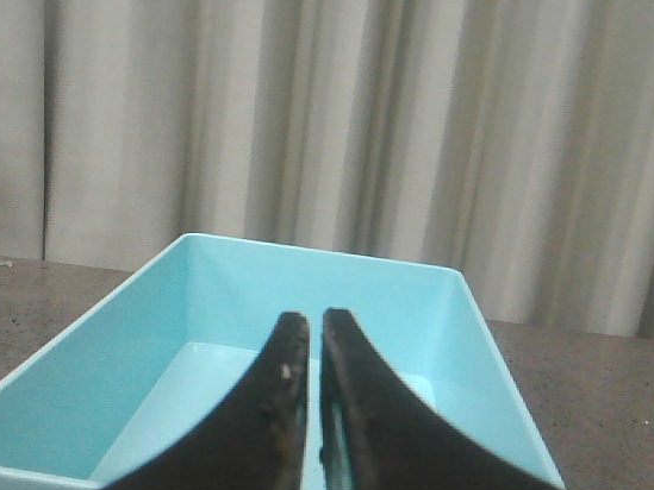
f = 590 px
**Question:** Can you measure the open blue box at column 433, row 333 to the spot at column 519, row 127?
**Answer:** 274 millimetres.

**Question:** Report the depth value at the open blue box at column 433, row 333.
**Answer:** 504 millimetres.

**Question:** How far is the spot at column 416, row 334 to the spot at column 412, row 249?
**Answer:** 174 millimetres.

**Question:** How far away from the viewer does the spot at column 19, row 32 sit?
**Answer:** 591 millimetres.

**Question:** Work out which of the spot at column 126, row 102 and the spot at column 416, row 334 is closer to the camera.
**Answer:** The spot at column 416, row 334.

